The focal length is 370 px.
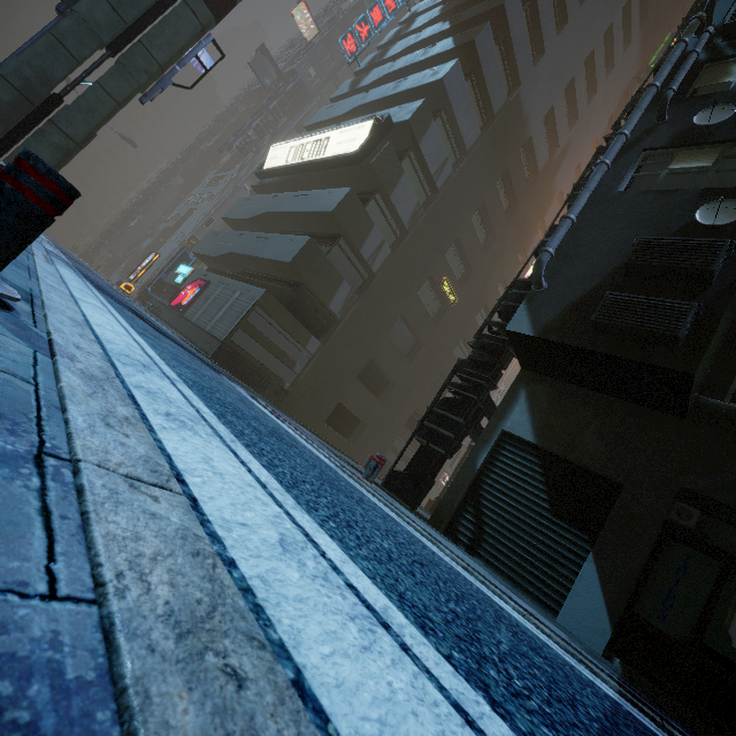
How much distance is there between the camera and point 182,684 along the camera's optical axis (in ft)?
1.51

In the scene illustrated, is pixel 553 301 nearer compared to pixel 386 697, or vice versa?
pixel 386 697

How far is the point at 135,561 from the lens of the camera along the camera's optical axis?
0.62m

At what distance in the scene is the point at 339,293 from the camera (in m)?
17.5

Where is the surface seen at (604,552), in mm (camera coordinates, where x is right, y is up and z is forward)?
(3810, -2976, 5934)

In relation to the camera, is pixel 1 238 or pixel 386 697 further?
pixel 1 238

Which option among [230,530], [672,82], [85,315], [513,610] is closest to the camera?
[230,530]

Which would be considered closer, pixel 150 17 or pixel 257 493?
pixel 257 493

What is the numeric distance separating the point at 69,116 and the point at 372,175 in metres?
11.1

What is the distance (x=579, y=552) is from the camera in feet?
20.3

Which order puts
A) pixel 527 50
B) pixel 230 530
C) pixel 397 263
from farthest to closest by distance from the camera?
pixel 527 50 → pixel 397 263 → pixel 230 530

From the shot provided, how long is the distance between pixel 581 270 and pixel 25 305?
8.15 meters

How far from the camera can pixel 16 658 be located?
1.28ft

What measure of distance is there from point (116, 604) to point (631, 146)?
37.3 ft

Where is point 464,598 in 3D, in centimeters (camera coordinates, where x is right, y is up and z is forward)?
(66, -158, 252)

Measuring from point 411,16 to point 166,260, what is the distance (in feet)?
96.2

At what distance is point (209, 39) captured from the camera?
12.4 meters

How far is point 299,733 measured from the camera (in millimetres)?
512

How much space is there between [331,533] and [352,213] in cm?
1676

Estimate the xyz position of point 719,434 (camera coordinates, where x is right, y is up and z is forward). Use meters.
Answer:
(5.73, -1.08, 6.00)

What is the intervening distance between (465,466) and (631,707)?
16.2 feet

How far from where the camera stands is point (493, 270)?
25469mm

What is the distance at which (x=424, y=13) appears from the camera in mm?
26719
